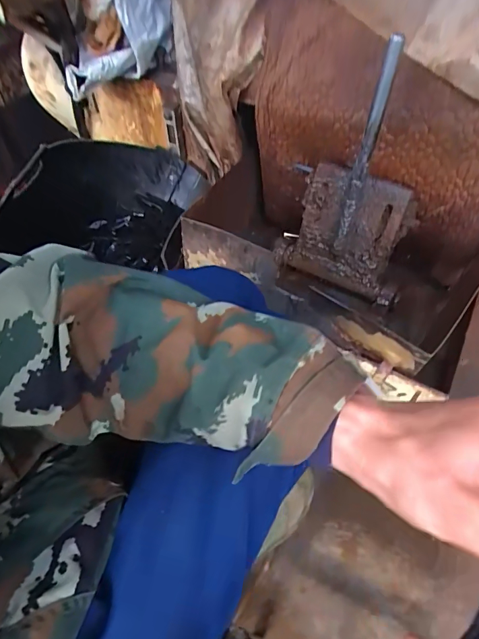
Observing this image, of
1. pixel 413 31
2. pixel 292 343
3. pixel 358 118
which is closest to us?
pixel 292 343

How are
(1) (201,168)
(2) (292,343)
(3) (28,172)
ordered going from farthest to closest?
1. (1) (201,168)
2. (3) (28,172)
3. (2) (292,343)

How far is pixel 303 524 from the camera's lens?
117.6 cm

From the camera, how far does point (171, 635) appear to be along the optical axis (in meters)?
0.297

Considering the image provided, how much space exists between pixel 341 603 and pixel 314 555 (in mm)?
127

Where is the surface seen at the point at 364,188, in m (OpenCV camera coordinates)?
(0.186, -0.194, 0.607)

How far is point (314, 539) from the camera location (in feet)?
3.788

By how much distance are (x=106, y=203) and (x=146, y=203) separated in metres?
0.089

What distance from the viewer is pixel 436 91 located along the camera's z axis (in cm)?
53.7

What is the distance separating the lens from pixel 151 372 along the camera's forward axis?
26.9 cm

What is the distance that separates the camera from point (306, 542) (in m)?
1.153

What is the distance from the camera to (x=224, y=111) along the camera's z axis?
0.687m

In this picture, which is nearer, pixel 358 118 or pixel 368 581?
pixel 358 118

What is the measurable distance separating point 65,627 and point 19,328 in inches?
6.52

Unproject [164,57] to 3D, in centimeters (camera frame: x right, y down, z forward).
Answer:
(-15.3, -52.9, 82.8)

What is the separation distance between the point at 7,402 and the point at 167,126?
776mm

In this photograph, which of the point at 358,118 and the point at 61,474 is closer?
the point at 61,474

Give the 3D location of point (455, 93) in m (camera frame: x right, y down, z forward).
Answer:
(0.291, -0.305, 0.551)

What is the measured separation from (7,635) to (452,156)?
26.87 inches

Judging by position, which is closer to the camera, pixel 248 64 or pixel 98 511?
pixel 98 511

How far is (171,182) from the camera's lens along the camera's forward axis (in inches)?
36.52

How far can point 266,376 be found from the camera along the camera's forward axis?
0.228m

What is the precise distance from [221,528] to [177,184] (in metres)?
0.765
